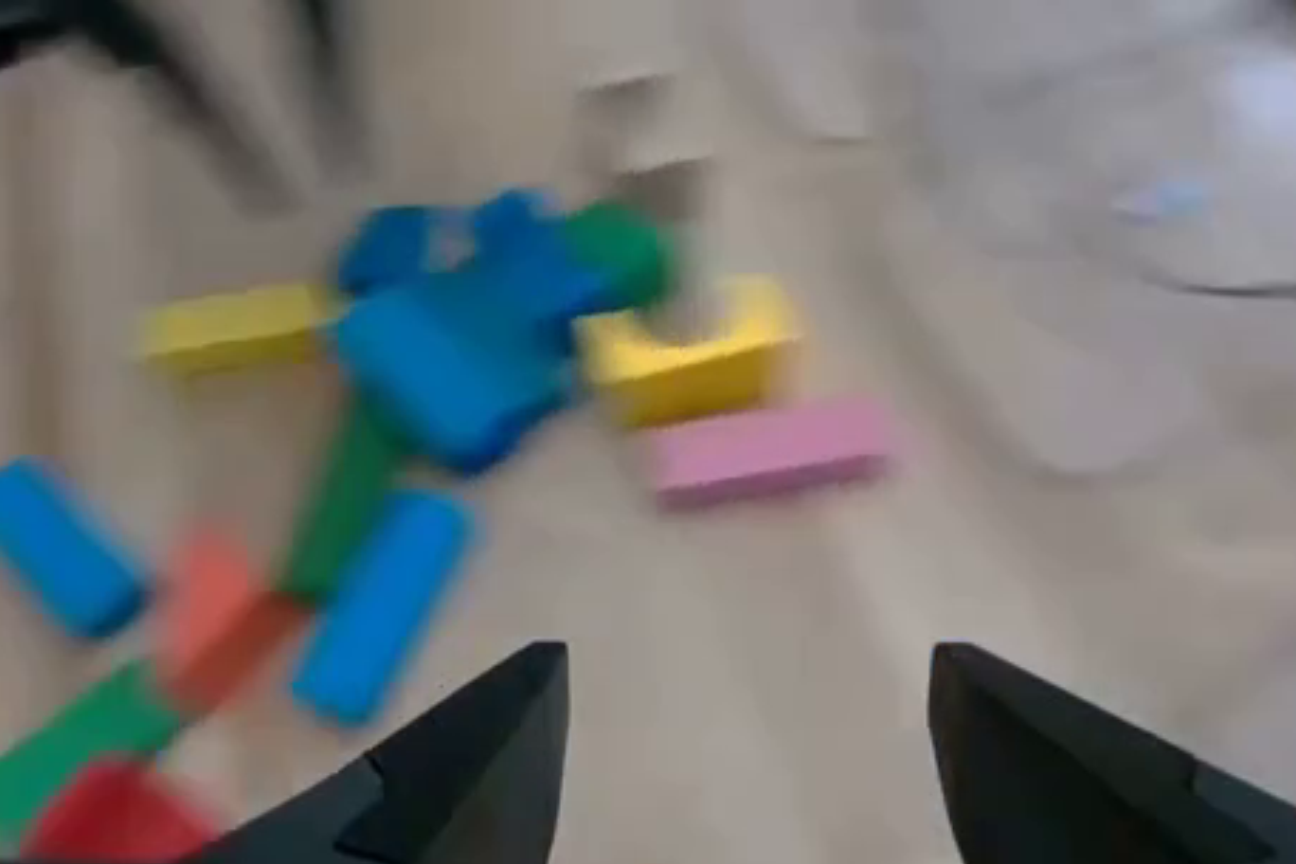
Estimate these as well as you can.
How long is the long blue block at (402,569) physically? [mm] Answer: 76 millimeters
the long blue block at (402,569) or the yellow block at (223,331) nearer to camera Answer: The long blue block
